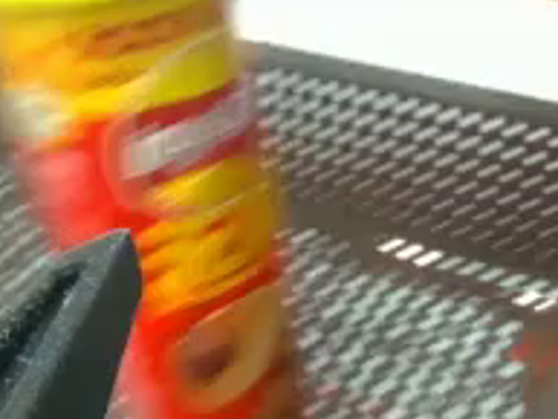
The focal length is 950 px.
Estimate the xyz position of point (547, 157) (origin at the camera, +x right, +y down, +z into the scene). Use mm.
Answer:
(119, -24, 411)

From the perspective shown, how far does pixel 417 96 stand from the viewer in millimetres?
439

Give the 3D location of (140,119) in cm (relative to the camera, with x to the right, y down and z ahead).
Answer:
(-3.3, -2.1, 24.4)

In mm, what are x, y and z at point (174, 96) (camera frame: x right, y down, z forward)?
(-24, -27, 244)

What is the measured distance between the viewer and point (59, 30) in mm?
229

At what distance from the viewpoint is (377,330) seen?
1.361 feet

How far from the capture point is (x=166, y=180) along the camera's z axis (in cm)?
25.6

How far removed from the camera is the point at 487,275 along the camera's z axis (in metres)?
0.431

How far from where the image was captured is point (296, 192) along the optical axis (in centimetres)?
48.3

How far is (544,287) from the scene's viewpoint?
16.40 inches

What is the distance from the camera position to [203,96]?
9.80 inches

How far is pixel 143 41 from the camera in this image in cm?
23.4

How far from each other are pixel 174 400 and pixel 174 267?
56 mm
